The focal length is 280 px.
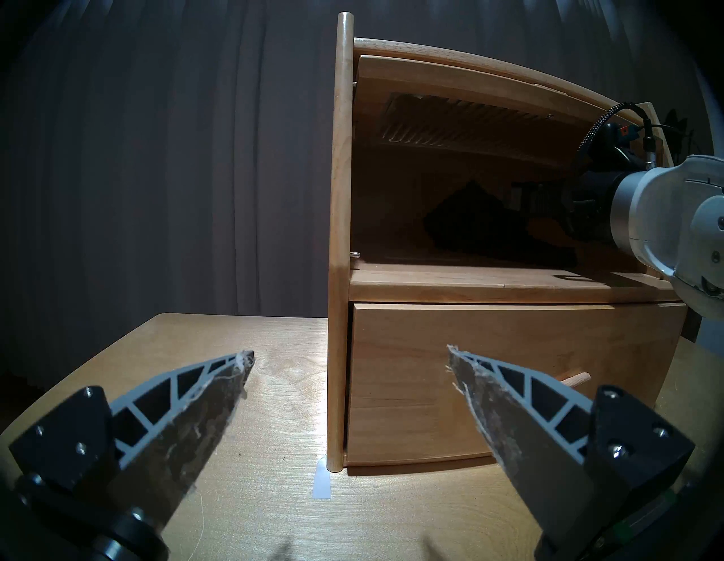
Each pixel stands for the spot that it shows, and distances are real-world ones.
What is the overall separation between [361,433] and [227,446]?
0.456 feet

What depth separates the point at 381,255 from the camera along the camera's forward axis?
1.001 ft

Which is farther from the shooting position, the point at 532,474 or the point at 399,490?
the point at 399,490

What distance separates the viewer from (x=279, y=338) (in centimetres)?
47.3

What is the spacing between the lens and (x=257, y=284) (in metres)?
0.998

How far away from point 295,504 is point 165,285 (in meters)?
1.026

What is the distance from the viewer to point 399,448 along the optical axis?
0.216 m

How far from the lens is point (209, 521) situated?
0.165 m

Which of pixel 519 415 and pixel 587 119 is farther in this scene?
pixel 587 119

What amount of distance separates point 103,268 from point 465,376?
1.320 meters

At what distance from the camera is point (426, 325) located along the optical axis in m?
0.188

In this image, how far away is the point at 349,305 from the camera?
0.191m

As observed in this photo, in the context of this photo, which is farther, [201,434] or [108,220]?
[108,220]

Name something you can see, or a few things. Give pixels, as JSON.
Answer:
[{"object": "ribbed window", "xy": [450, 130]}]

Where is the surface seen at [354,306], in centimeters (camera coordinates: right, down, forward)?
(-0.2, 1.9, 18.6)

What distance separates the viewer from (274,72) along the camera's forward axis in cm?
87.4

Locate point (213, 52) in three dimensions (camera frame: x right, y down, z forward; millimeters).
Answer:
(-511, -800, 815)

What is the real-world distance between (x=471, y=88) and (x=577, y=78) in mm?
1348
